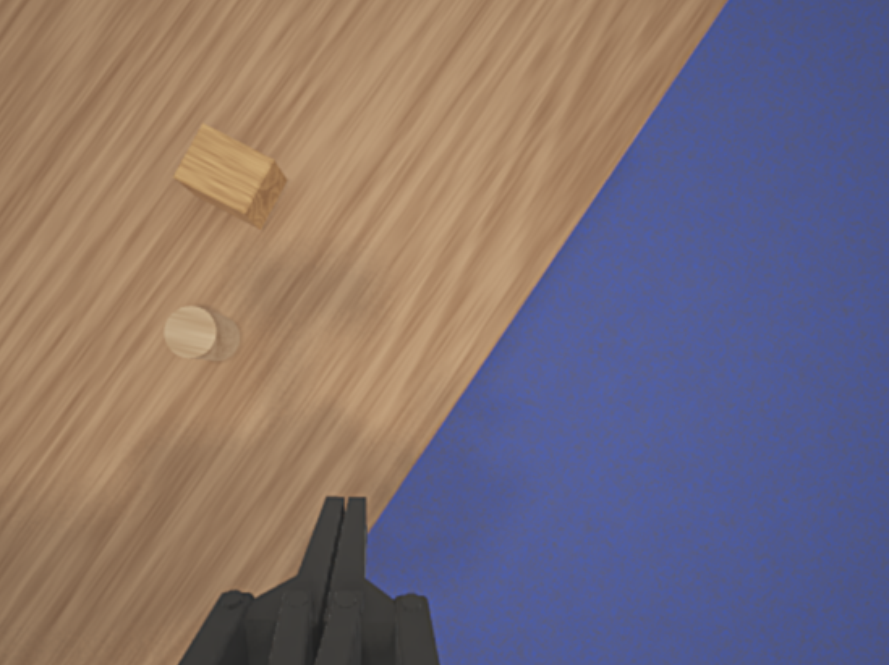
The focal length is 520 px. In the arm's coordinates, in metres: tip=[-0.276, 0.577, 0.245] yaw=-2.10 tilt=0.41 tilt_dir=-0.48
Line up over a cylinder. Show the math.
Cylinder: pixel (201, 334)
Spot straight below the gripper: (384, 450)
Error right in the image ≈ -0.104 m
Error up in the image ≈ 0.069 m
Image right, in the arm's axes = (cos(yaw), sin(yaw)) = (cos(-2.10), sin(-2.10)) = (-0.505, -0.863)
Image up, in the arm's axes = (-sin(yaw), cos(yaw)) = (0.863, -0.505)
Move = error right · image right + error up · image up = -0.104 · (-0.505, -0.863) + 0.069 · (0.863, -0.505) = (0.112, 0.055) m
Goal = tip + move = (-0.276, 0.577) + (0.112, 0.055) = (-0.164, 0.632) m
Distance to move = √(0.112² + 0.055²) = 0.125 m
Lined up to begin with (within 0.02 m)? 0.125 ≥ 0.02, so no
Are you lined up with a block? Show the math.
Block: pixel (230, 175)
Spot straight below the gripper: (384, 450)
Error right in the image ≈ -0.092 m
Error up in the image ≈ 0.164 m
Image right, in the arm's axes = (cos(yaw), sin(yaw)) = (cos(-2.10), sin(-2.10)) = (-0.505, -0.863)
Image up, in the arm's axes = (-sin(yaw), cos(yaw)) = (0.863, -0.505)
Move = error right · image right + error up · image up = -0.092 · (-0.505, -0.863) + 0.164 · (0.863, -0.505) = (0.188, -0.003) m
Goal = tip + move = (-0.276, 0.577) + (0.188, -0.003) = (-0.088, 0.574) m
Distance to move = √(0.188² + (-0.003)²) = 0.188 m
Lined up (within 0.02 m)? 0.188 ≥ 0.02, so no
